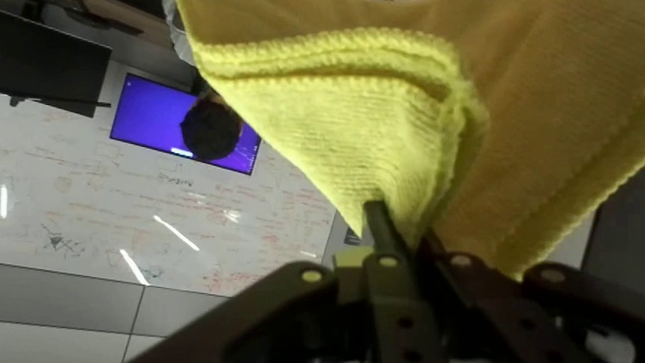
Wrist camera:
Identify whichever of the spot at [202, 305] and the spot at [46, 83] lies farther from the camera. spot at [202, 305]
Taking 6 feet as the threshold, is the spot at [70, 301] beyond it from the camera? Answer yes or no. Yes
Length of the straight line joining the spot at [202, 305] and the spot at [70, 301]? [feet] 2.7
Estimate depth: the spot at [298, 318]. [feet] 0.4
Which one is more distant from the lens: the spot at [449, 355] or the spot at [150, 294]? spot at [150, 294]
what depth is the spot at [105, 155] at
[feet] 10.1
